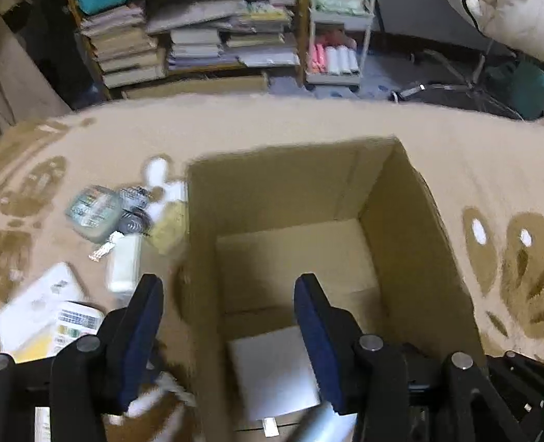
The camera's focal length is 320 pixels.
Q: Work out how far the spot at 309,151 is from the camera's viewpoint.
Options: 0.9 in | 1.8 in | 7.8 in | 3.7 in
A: 7.8 in
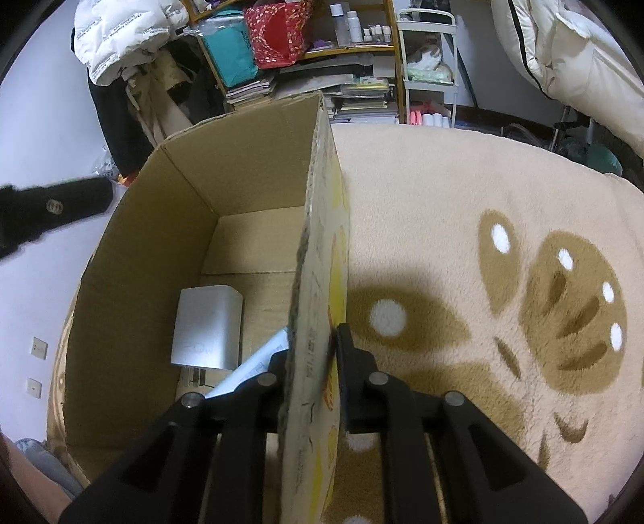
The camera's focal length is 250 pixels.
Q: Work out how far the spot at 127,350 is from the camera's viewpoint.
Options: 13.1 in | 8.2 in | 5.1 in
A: 5.1 in
